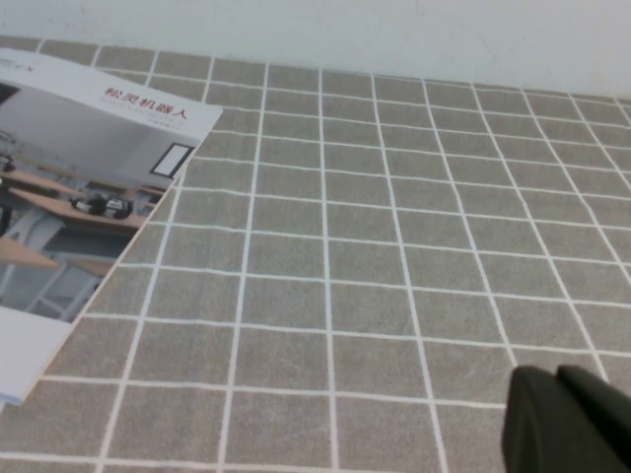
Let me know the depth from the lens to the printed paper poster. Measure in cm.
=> 40.9
